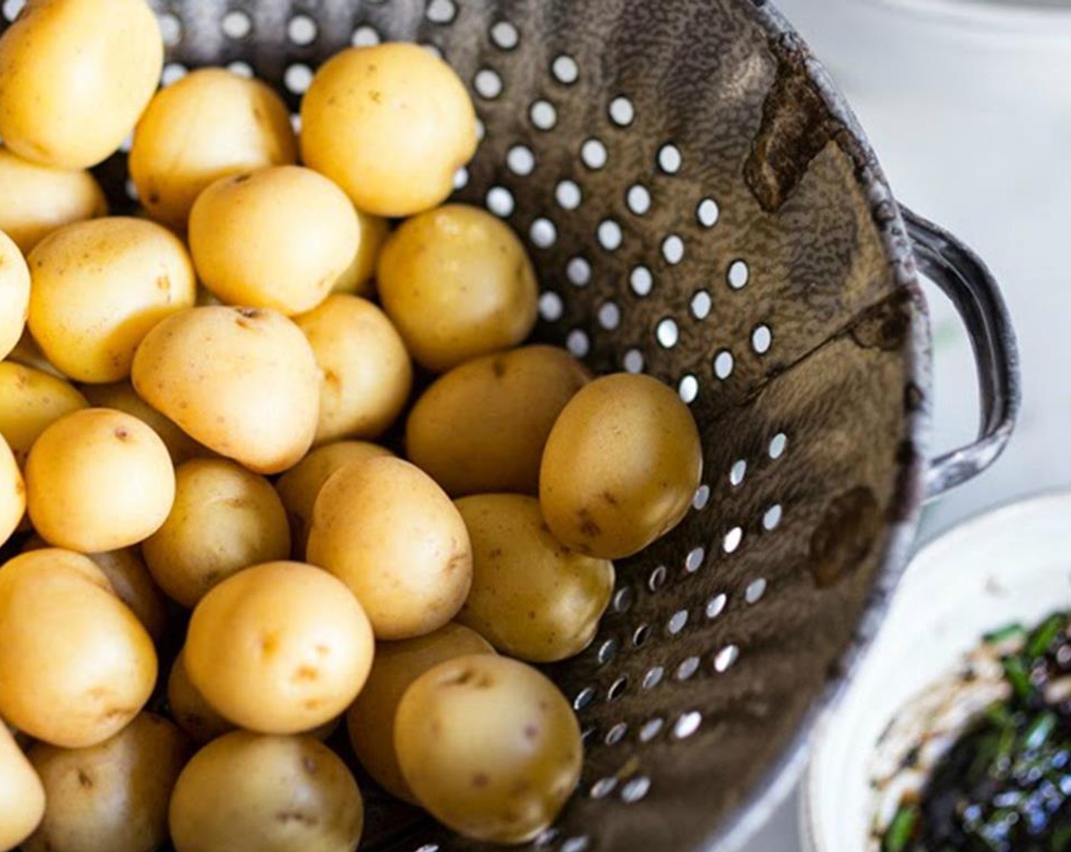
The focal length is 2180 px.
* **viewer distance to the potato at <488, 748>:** 491 mm
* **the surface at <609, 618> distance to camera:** 587 mm
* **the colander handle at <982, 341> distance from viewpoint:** 534 mm
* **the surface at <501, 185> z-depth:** 654 mm
